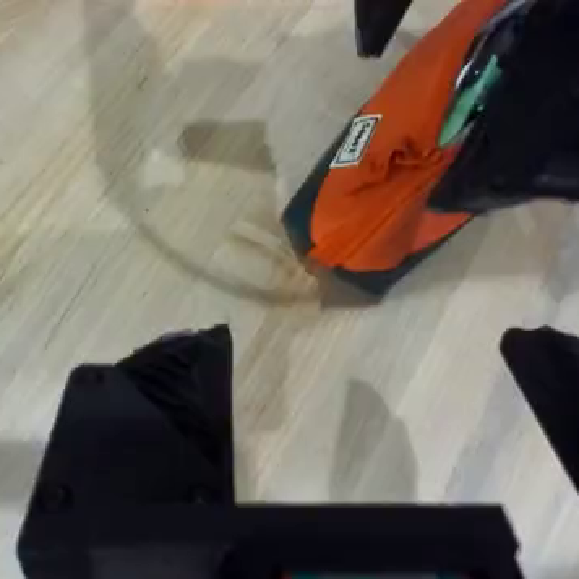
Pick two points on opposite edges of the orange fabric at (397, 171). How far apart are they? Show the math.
True span ≈ 12.9 cm
Endpoints: (382, 270), (419, 41)
Span in pixels = √((419 − 382)² + (270 − 41)²) = 232 px
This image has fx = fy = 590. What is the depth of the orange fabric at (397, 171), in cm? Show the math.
Distance from the camera = focal length × true span ÷ span in pixels = 590 × 12.9 ÷ 232 = 32.8 cm
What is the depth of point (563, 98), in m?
0.182
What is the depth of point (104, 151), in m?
0.355
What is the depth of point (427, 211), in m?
0.305
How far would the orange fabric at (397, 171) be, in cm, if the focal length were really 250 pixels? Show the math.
Distance from the camera = focal length × true span ÷ span in pixels = 250 × 12.9 ÷ 232 = 13.9 cm
